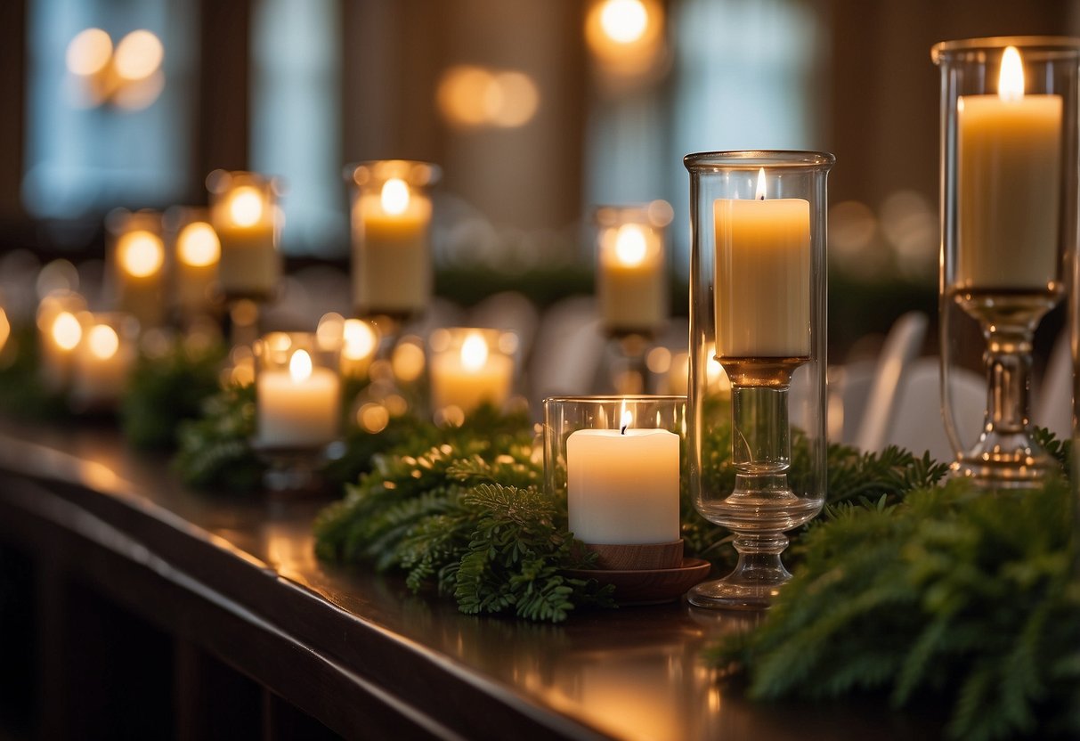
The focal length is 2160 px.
**What's the real length of the lit candle seen at (1008, 185), longest dimension (m)? Use a full sentence.**
The actual length of the lit candle seen at (1008, 185) is close to 0.15 m.

**Would the lit candle seen at (1008, 185) make it through a 0.096 m-wide passage? True or false?**
true

**Let me know the depth of the glass hurricane holder seen at (755, 355). I need it in m. Use a full sentence.**
The camera is separated from the glass hurricane holder seen at (755, 355) by 1.44 m.

**will need to grip the glass hurricane holder seen at (755, 355), how wide is it
I need it in m. Use a full sentence.**
Measured across, the glass hurricane holder seen at (755, 355) comes to 0.09 m.

